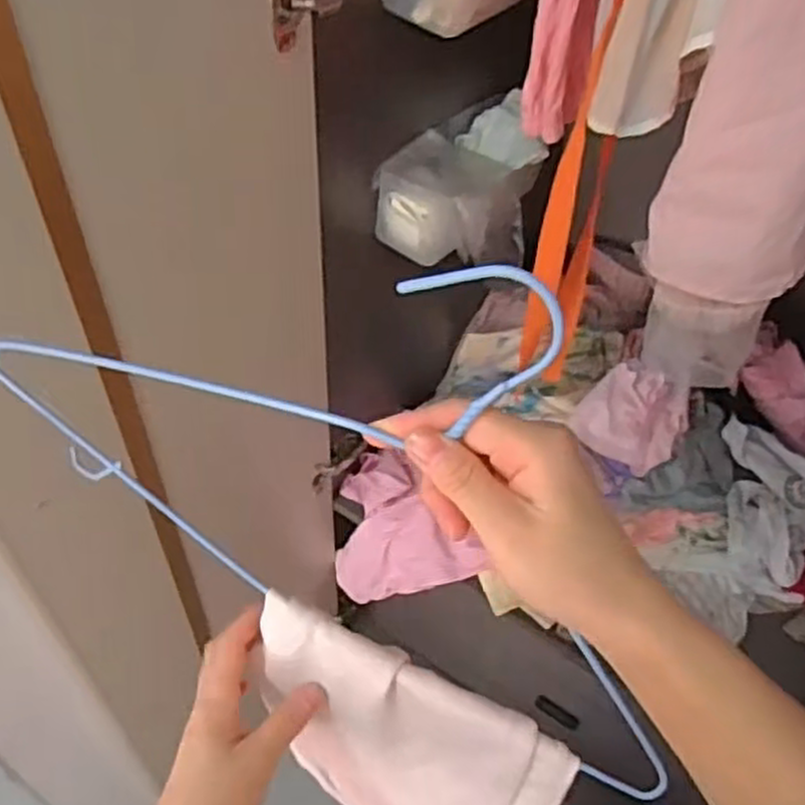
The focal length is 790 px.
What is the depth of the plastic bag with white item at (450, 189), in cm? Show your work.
Opposite edges: (513, 89), (512, 264)
Physical span ≈ 20.1 cm
Span in pixels = √((513 − 512)² + (264 − 89)²) = 175 px
Distance = focal length × physical span ÷ span in pixels = 790 × 20.1 ÷ 175 = 90.7 cm
